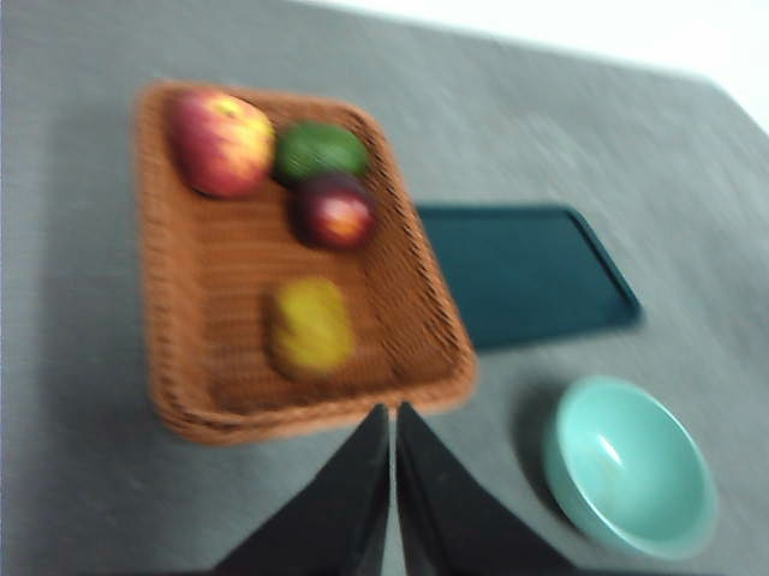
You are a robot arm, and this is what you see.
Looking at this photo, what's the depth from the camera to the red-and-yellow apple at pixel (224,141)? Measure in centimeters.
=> 39.0 centimeters
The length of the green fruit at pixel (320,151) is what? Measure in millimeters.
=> 73 millimeters
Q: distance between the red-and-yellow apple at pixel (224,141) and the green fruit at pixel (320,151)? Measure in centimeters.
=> 7.8 centimeters
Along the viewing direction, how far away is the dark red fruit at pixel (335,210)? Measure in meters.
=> 0.404 meters
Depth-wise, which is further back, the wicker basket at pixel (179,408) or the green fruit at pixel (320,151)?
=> The green fruit
